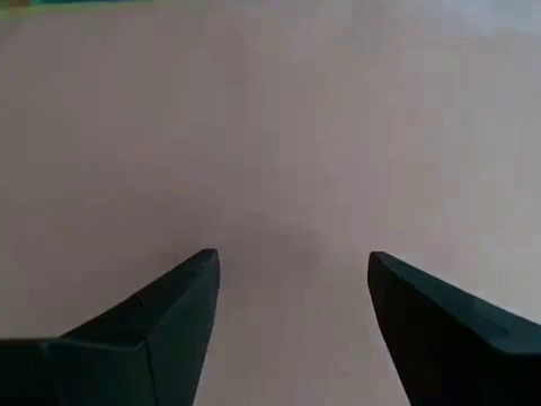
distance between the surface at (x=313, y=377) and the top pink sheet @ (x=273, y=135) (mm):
76
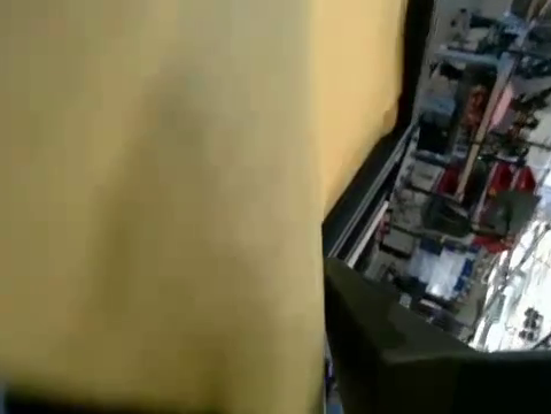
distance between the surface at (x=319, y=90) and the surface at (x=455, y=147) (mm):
3784
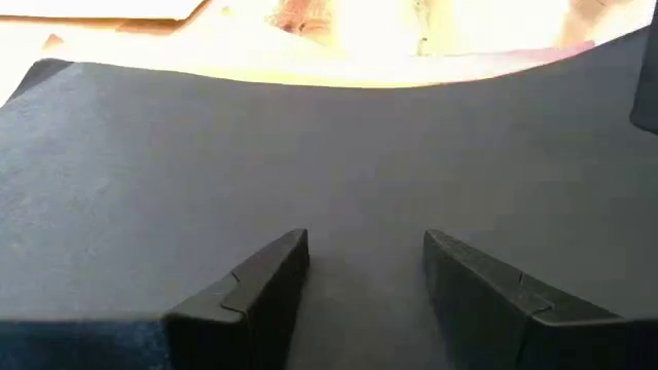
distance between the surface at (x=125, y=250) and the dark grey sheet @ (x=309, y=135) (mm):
84
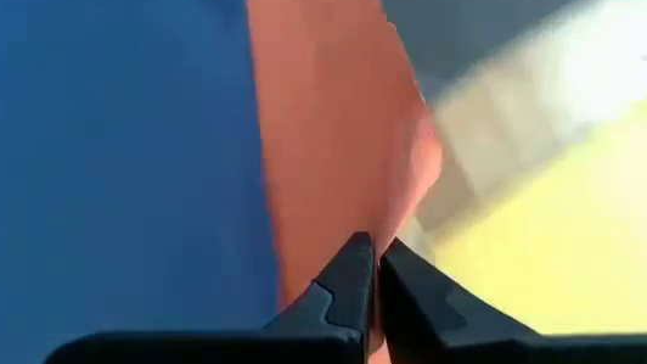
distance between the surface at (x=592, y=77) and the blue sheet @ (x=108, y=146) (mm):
312
